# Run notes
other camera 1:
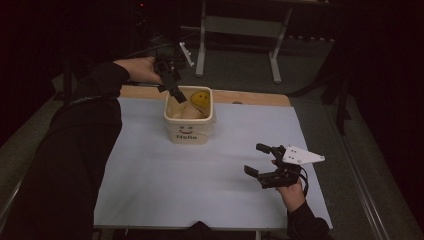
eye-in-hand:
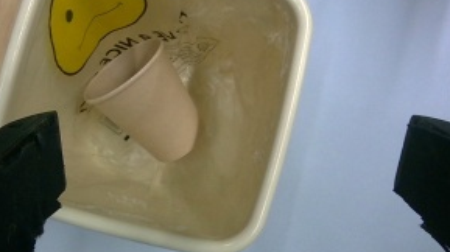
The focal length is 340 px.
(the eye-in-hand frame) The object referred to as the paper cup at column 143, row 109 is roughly 9.3 cm long.
